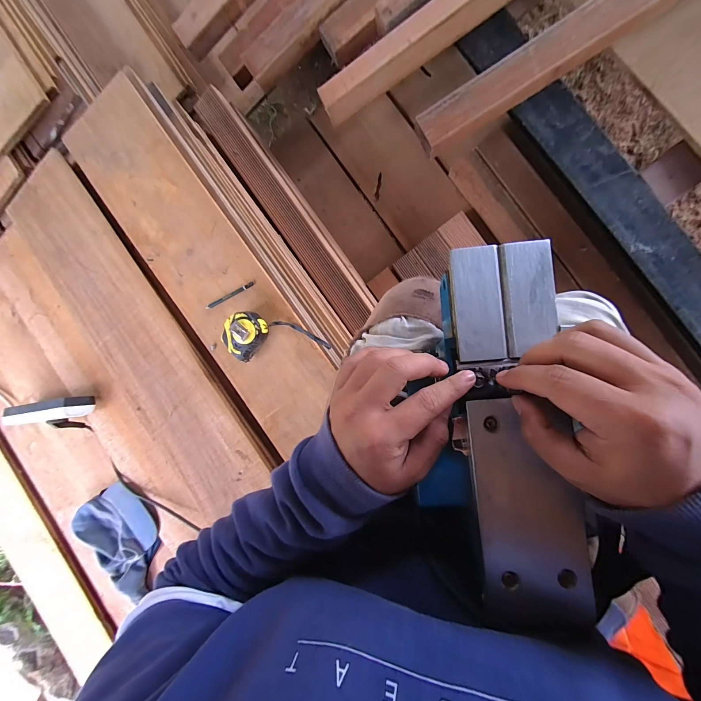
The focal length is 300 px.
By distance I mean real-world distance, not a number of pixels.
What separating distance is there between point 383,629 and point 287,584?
97 mm

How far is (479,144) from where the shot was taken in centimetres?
70.4

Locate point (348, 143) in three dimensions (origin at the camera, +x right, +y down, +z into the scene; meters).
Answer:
(-0.004, -0.560, 0.802)

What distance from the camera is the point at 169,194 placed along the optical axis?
1.861ft

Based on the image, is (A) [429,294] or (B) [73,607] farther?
(B) [73,607]

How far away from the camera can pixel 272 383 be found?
56.4 centimetres

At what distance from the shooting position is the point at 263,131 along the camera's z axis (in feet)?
5.65

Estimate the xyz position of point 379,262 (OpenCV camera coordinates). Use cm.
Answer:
(8.1, -24.2, 81.5)

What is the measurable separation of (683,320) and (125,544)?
4.374 feet

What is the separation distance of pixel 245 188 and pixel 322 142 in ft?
0.95

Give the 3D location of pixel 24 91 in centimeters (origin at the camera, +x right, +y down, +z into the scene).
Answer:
(-73.2, -58.2, 66.5)

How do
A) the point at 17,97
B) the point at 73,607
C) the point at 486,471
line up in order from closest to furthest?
1. the point at 486,471
2. the point at 17,97
3. the point at 73,607

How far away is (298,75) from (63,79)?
1403 millimetres

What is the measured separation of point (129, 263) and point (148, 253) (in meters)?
0.05

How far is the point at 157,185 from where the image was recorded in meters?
0.57

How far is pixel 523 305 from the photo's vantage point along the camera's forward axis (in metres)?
0.23

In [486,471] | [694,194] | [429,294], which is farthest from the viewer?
[694,194]

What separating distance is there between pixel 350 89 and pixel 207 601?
0.83 meters

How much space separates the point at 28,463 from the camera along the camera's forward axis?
849 mm

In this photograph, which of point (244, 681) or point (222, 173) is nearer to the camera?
point (244, 681)

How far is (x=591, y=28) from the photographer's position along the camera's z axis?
50.9 cm

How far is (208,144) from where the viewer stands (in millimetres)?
661
